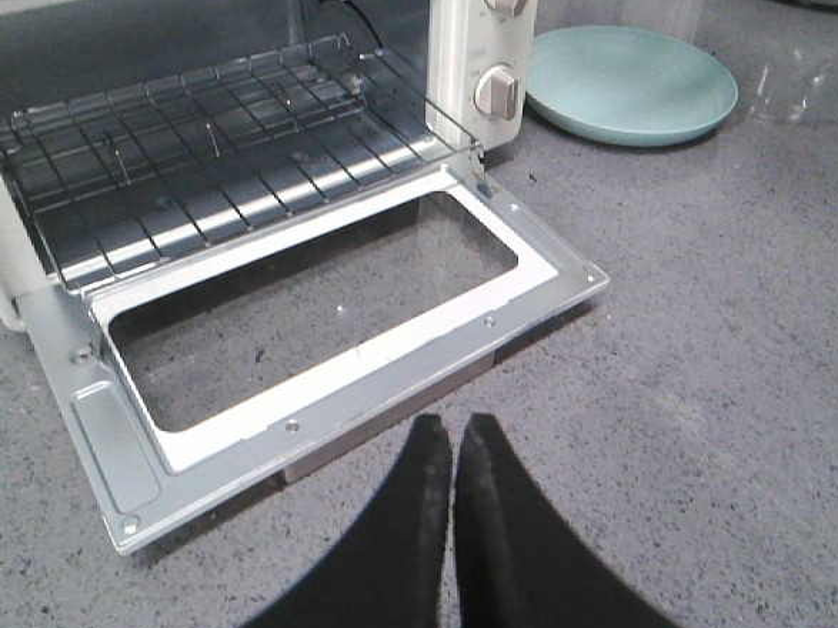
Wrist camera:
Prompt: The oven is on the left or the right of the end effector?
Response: left

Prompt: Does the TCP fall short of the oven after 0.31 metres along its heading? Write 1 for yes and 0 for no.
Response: 1

